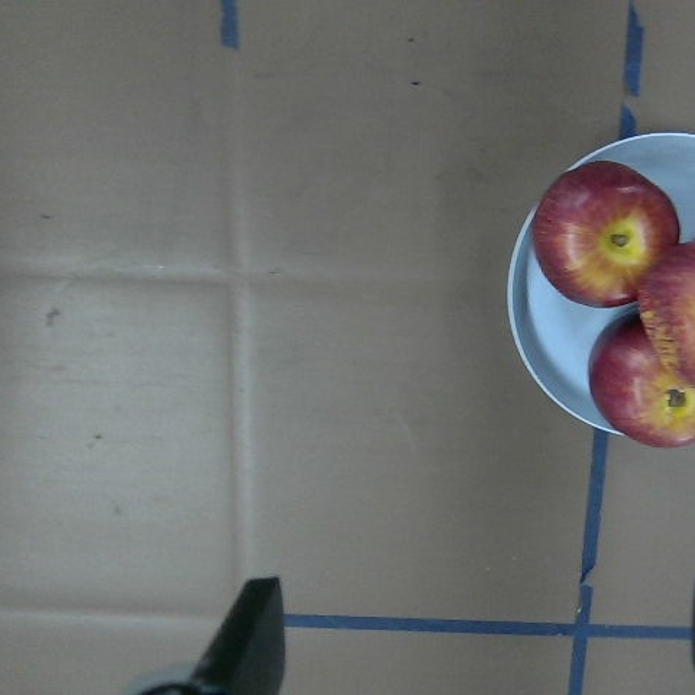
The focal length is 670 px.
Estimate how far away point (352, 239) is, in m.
0.413
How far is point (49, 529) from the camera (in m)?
0.449
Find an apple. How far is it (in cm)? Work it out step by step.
Position in the image: (603, 225)
Edge pixels: (557, 288), (642, 176)
Span in pixels = sqrt((642 - 557)^2 + (288 - 176)^2) = 141 px
Actual span ≈ 7.1 cm
Distance = focal length * actual span / span in pixels = 670 * 7.1 / 141 = 33.7 cm
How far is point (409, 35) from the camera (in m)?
0.389
